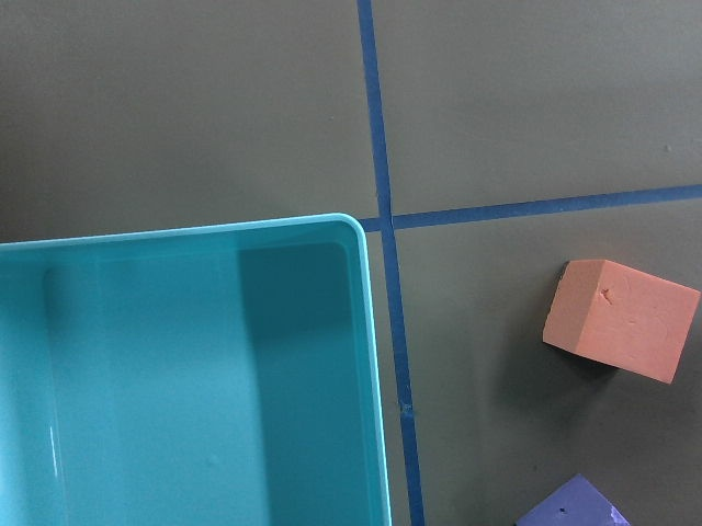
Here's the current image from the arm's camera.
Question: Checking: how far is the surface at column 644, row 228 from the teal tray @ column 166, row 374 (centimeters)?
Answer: 36.0

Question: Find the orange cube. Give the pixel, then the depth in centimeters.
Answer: column 620, row 318, 31.1 cm

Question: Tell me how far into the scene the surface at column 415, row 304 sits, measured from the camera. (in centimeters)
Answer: 36.8

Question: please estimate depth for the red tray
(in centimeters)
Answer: Can't see any red tray

